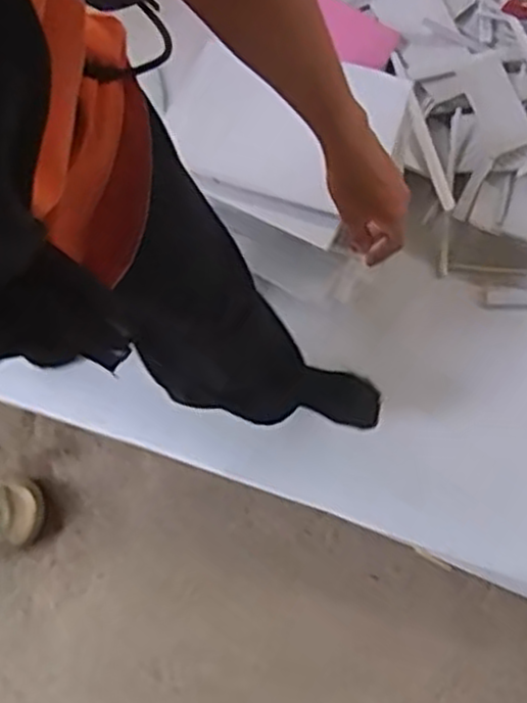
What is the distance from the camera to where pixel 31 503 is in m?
1.267

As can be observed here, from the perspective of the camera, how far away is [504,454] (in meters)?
1.192

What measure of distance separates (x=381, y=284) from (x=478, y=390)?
0.739 feet

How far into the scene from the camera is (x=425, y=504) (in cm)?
119.6

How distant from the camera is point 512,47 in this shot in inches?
45.82

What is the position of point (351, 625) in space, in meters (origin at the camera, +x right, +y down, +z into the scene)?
(0.141, 0.418, 1.262)

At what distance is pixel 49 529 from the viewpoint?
1281mm

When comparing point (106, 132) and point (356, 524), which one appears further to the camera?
point (356, 524)

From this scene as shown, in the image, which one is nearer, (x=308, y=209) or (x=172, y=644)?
(x=308, y=209)

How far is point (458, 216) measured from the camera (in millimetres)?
1181

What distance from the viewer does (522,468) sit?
1.184m

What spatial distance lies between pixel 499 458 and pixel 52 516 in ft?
2.301

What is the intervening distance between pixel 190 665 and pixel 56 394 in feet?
1.519

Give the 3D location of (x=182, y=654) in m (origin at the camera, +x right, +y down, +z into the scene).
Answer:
(-0.120, 0.457, 1.281)

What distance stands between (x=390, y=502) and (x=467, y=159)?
21.42 inches

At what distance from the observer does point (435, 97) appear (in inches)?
46.28

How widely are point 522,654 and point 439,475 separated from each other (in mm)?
312

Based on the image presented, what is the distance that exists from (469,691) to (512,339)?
54.2 cm

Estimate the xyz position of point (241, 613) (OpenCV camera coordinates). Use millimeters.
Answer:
(-30, 400, 1279)

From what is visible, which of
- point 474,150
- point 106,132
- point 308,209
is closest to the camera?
point 106,132

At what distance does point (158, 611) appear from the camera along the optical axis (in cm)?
128.8

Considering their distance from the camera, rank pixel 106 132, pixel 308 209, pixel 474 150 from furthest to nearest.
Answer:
pixel 474 150 > pixel 308 209 > pixel 106 132

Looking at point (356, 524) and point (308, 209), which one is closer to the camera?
point (308, 209)
